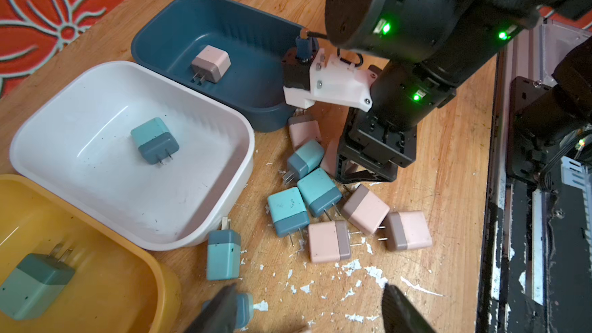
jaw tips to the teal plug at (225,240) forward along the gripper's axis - 0.12 m.
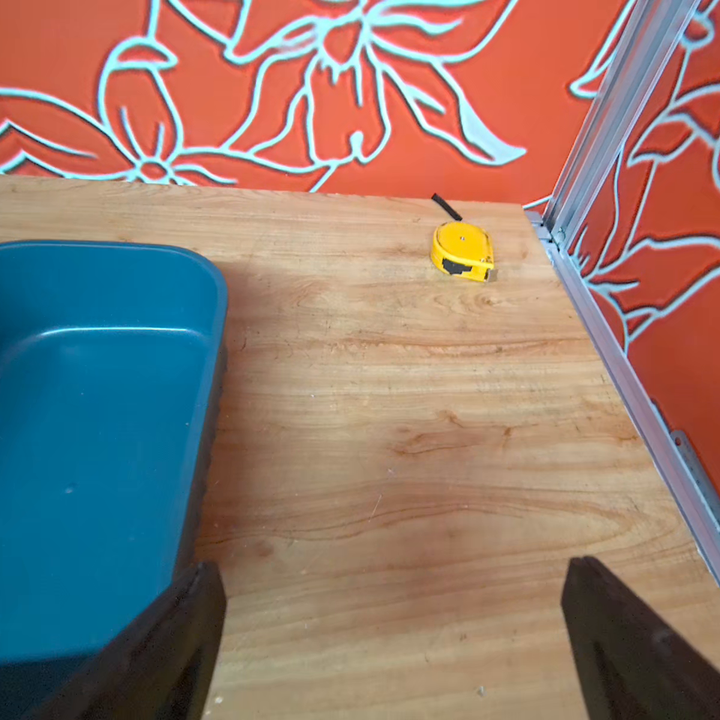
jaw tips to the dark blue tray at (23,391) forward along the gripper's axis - 0.15 m.
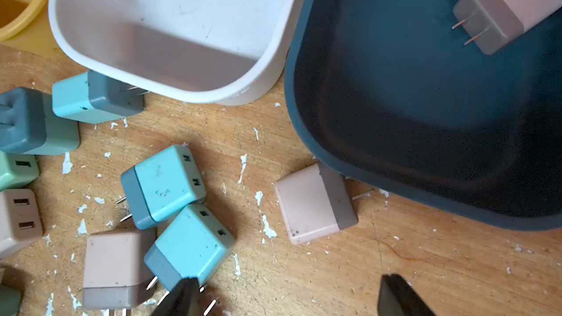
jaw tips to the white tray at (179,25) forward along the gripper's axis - 0.20 m.
